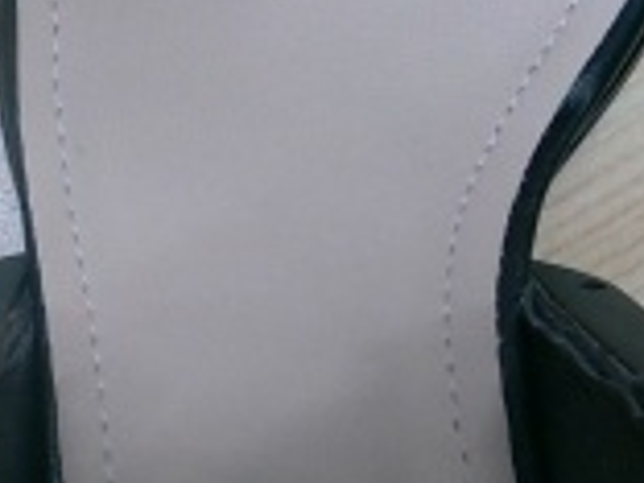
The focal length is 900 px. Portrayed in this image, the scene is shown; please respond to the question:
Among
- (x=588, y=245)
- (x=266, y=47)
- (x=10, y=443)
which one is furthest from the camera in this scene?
(x=588, y=245)

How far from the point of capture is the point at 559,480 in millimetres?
90

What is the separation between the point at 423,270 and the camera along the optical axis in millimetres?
86

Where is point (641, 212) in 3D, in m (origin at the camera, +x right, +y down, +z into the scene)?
(0.042, -0.003, 0.127)

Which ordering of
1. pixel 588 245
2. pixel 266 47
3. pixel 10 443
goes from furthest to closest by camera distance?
1. pixel 588 245
2. pixel 266 47
3. pixel 10 443

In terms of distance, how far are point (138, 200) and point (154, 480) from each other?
0.089 ft

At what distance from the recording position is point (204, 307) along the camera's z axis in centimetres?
8.4

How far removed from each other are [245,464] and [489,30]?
0.189 feet

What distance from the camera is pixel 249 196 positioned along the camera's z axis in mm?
87

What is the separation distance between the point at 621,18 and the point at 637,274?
0.112 ft

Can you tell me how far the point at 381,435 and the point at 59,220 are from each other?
3.8cm

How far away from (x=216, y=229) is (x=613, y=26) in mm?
55

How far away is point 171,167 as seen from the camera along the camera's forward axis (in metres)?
0.09

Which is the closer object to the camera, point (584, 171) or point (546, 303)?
point (546, 303)

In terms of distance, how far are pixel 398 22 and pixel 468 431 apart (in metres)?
0.05

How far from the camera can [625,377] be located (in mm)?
81

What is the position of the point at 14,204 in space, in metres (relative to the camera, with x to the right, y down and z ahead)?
(-0.041, -0.005, 0.116)

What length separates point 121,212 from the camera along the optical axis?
0.09 metres

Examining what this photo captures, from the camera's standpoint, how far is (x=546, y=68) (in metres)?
0.11

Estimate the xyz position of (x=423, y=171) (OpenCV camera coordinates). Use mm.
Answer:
(10, -7, 92)

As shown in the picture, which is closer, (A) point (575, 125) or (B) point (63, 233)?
(B) point (63, 233)

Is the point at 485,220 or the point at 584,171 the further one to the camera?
the point at 584,171

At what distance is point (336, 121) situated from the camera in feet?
0.32
